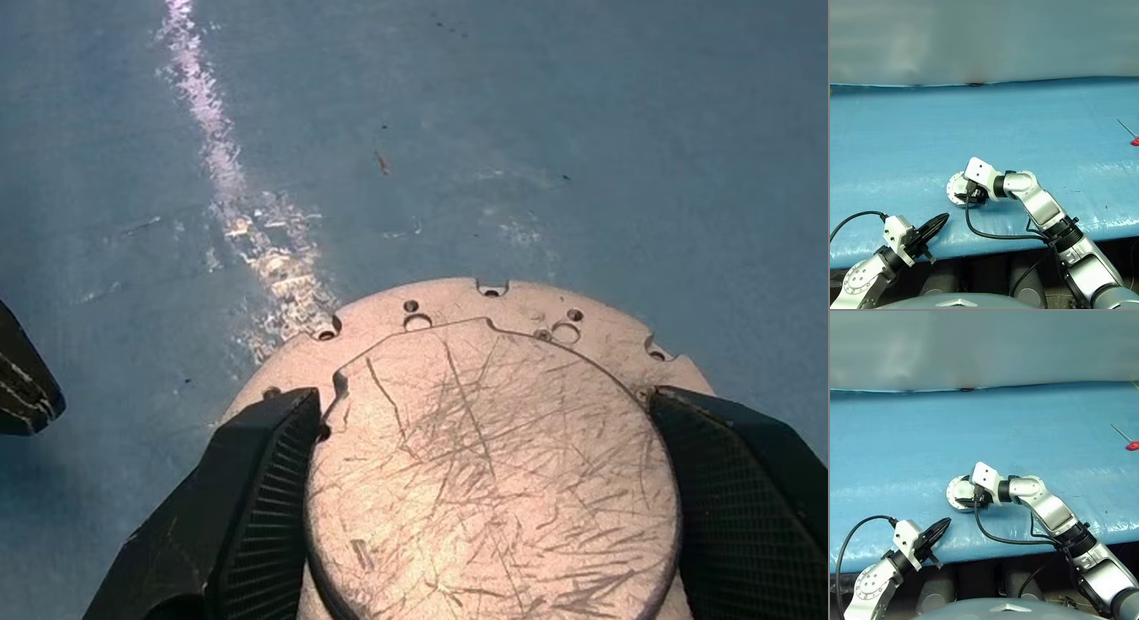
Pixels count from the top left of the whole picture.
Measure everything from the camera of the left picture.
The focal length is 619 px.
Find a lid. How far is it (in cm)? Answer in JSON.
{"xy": [493, 496], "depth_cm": 8.8}
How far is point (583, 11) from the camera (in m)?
0.250
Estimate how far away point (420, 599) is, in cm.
8.0
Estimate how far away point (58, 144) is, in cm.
19.3
